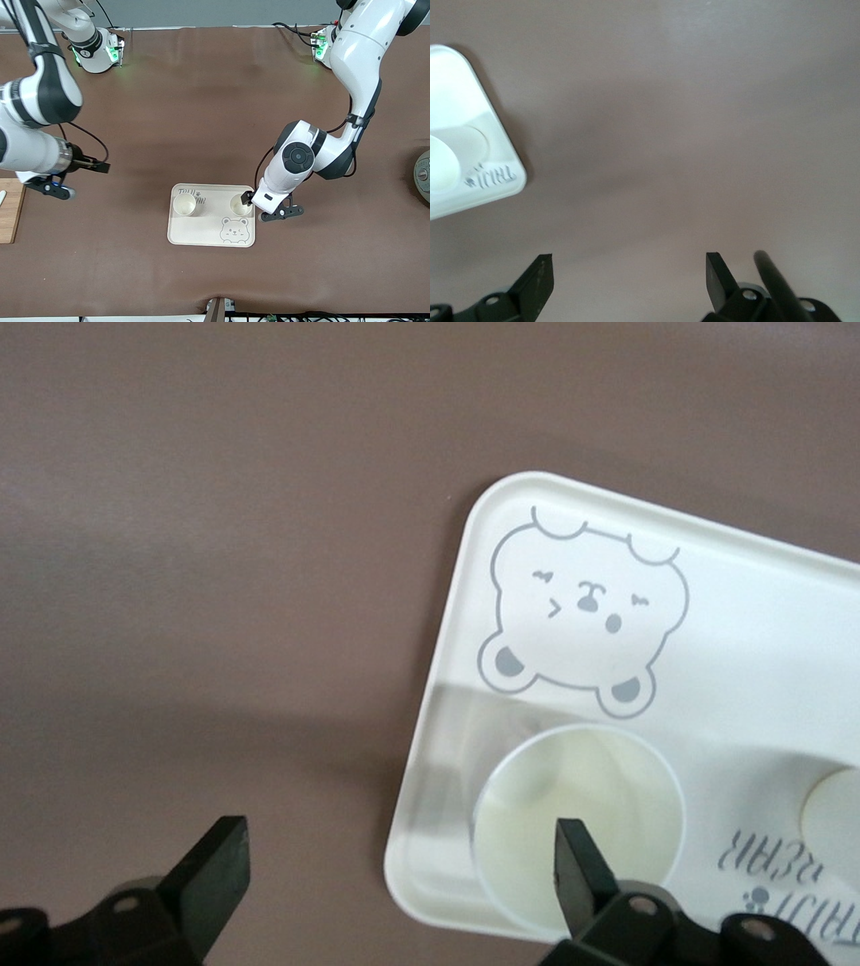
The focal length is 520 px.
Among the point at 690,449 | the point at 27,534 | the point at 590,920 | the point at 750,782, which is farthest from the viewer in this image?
the point at 750,782

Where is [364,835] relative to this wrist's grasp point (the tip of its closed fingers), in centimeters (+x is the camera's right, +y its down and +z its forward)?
(-2.4, 2.9, 9.2)

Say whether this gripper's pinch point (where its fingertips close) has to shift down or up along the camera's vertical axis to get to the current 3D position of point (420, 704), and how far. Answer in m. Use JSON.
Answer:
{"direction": "up", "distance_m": 0.036}

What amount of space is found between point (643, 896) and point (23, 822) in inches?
10.51

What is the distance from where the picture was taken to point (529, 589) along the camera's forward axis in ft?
0.82

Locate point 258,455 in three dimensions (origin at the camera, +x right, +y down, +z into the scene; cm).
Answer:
(-7.9, -8.7, 23.2)

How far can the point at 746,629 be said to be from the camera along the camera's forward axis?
0.27m

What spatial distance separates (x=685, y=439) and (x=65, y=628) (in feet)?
1.00

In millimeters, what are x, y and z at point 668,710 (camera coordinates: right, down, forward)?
(120, 31, 266)

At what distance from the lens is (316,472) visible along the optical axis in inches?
9.29

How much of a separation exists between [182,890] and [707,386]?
0.977ft

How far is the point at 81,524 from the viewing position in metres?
0.23

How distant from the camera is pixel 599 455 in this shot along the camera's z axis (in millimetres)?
250

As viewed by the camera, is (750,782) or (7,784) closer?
(7,784)

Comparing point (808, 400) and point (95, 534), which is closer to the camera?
point (95, 534)

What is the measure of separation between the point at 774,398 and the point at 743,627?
114mm

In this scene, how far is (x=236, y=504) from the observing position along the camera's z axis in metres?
0.23

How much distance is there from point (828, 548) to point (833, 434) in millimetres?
57

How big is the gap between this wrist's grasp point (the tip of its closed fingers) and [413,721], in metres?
0.09

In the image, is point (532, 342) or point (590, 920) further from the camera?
point (532, 342)

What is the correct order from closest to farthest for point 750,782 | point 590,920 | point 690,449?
1. point 590,920
2. point 690,449
3. point 750,782

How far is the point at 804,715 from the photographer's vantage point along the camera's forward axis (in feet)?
0.90

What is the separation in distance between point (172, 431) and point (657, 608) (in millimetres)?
241

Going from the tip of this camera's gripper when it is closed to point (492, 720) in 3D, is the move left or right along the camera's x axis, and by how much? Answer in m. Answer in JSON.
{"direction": "right", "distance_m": 0.038}

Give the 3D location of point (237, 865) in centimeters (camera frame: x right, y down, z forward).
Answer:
(-5.4, 5.9, 14.3)

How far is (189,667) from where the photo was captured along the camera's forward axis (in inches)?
9.38

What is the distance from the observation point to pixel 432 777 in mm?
252
